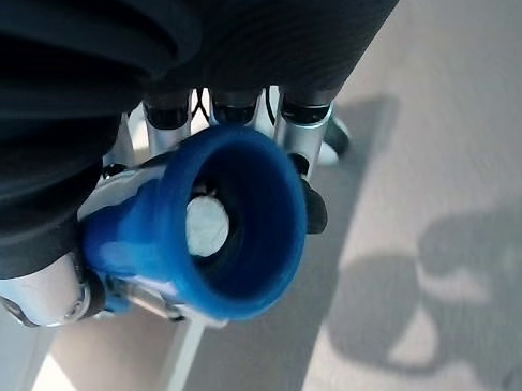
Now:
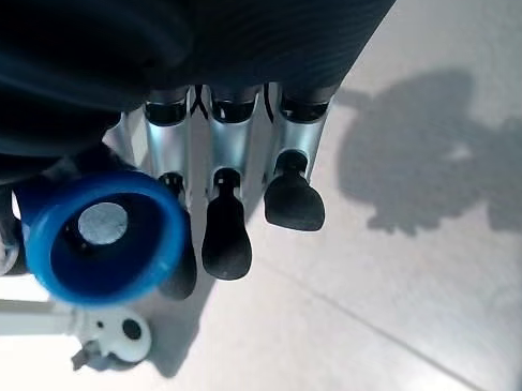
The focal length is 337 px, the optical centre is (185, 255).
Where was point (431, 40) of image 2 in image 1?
[402, 246]
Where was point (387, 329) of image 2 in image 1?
out of view
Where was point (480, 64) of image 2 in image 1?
[450, 266]
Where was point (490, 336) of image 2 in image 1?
out of view
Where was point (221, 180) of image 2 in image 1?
moved
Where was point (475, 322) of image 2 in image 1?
out of view
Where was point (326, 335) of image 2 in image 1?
out of view
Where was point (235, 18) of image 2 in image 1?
on the gripper
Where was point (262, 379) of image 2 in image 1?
out of view
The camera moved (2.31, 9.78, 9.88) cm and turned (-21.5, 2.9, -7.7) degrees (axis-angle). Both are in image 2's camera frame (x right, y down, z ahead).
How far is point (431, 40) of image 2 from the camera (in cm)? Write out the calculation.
In image 1: (402, 246)
Lens distortion: small
With the camera's turn undone = (402, 246) rotated by (21.5, -2.9, 7.7) degrees = (400, 145)
Parallax in y = 145 - 40 = 105 px
Pixels from centre = 145 - 255 = -110 px
Depth = (focal length · move down - pixels from centre · move ahead) / parallax = (337 · 9.78 - (-110) · 9.88) / 105 = (3295.86 - (-1086.8)) / 105 = 4382.66 / 105 = 41.7 cm
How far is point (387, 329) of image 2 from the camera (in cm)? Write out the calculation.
In image 1: out of view, so can't triangulate
Estimated depth ≈ 40.7 cm
